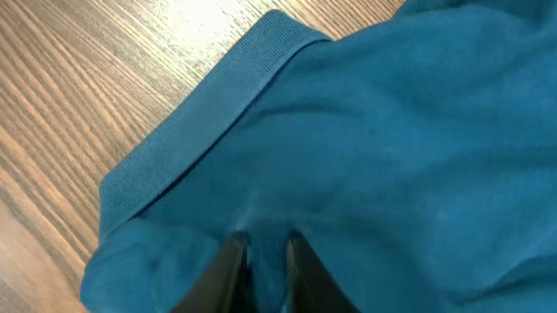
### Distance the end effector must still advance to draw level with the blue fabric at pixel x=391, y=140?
Roughly 0.105 meters.

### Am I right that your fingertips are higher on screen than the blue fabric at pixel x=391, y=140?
No.

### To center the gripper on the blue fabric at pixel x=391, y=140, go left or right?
Right.

